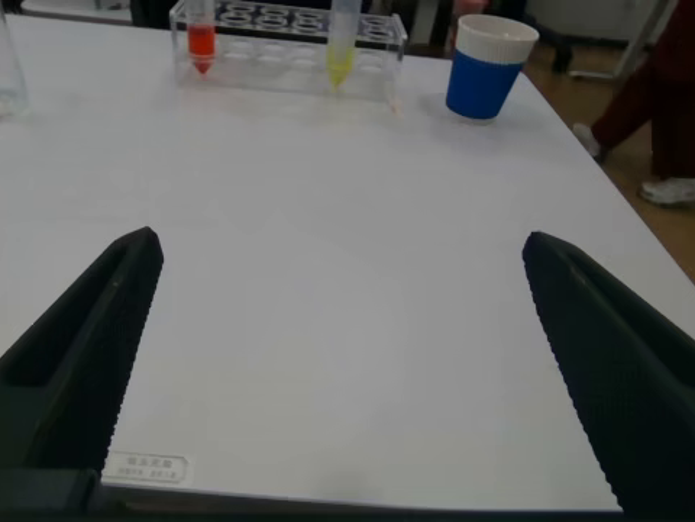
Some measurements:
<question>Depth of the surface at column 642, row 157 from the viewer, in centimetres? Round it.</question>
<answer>Roughly 217 cm.</answer>
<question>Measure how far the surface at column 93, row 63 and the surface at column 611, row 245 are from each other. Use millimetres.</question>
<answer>Around 551 mm, point to point.</answer>
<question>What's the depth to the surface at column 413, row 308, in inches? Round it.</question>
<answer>The depth is 12 in.</answer>
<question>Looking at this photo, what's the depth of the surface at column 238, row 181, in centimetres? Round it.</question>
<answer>Looks like 38 cm.</answer>
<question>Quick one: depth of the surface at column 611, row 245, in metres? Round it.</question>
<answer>That's 0.39 m.</answer>
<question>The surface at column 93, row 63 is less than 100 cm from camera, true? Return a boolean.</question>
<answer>true</answer>
